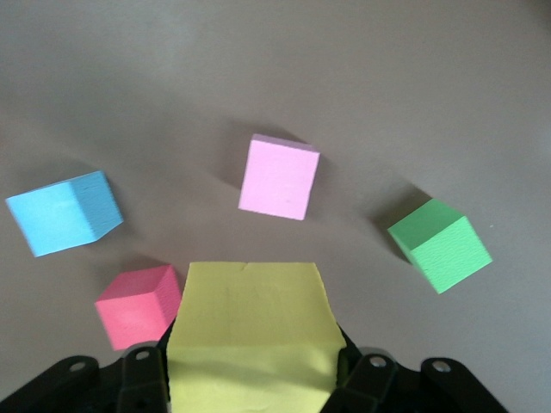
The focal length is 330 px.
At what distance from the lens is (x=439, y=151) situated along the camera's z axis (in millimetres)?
351

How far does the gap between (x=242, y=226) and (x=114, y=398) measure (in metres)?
0.271

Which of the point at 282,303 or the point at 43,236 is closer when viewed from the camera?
the point at 282,303

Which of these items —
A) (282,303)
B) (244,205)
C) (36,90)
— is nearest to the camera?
(282,303)

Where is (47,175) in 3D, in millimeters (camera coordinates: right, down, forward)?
(-243, -36, 349)

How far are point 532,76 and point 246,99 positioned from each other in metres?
0.286

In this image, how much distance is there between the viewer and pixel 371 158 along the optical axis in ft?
1.153

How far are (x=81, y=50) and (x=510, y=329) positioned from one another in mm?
580

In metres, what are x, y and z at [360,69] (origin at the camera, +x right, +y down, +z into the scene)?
(0.080, -0.138, 0.325)

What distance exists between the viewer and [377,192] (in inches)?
14.29

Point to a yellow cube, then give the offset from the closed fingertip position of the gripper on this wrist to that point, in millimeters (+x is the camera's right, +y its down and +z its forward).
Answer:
(251, 331), offset (1, -20, -47)

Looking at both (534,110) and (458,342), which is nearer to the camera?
(534,110)

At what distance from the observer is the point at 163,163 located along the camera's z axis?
0.348 meters

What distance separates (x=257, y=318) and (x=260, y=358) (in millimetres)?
15

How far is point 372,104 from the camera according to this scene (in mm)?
335

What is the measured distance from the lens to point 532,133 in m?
0.347

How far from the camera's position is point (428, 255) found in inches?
12.53

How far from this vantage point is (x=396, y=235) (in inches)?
13.92
